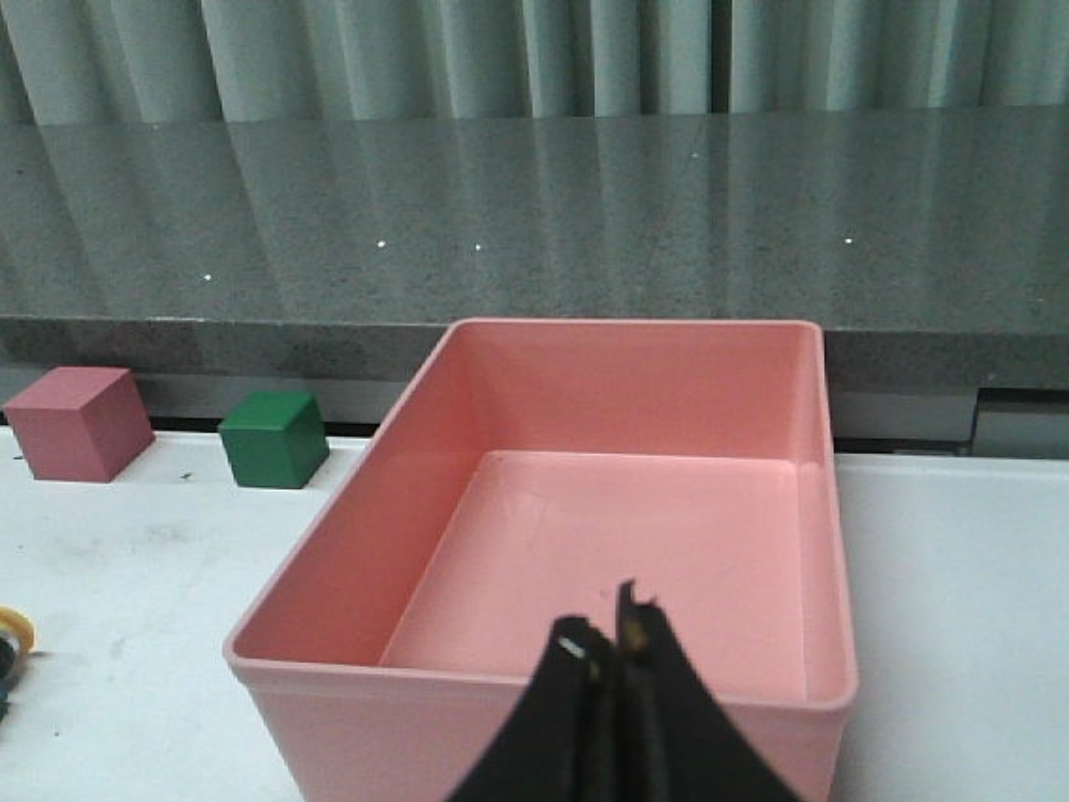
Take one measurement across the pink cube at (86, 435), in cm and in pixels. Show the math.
Physical size ≈ 9.2 cm
Opposite edges: (57, 370), (108, 481)
Apparent size = sqrt((108 - 57)^2 + (481 - 370)^2) = 122 px
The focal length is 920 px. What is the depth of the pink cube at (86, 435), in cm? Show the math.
Distance = focal length * physical size / apparent size = 920 * 9.2 / 122 = 69.4 cm
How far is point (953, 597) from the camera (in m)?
0.510
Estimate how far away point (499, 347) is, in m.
0.616
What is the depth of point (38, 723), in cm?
47.0
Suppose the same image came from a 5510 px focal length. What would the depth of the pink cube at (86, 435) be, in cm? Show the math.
Distance = focal length * physical size / apparent size = 5510 * 9.2 / 122 = 415.5 cm
